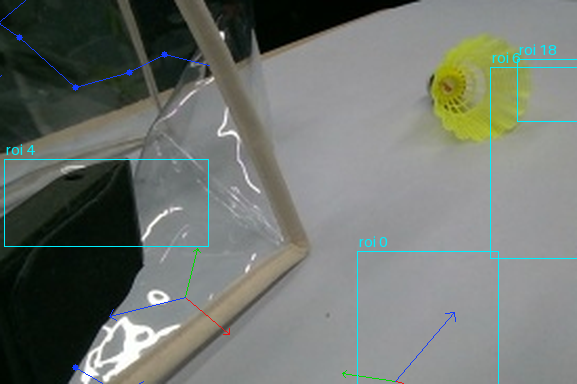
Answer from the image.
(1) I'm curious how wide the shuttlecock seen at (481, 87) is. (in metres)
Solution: 0.062 m
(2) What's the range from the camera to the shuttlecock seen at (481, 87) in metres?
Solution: 0.296 m
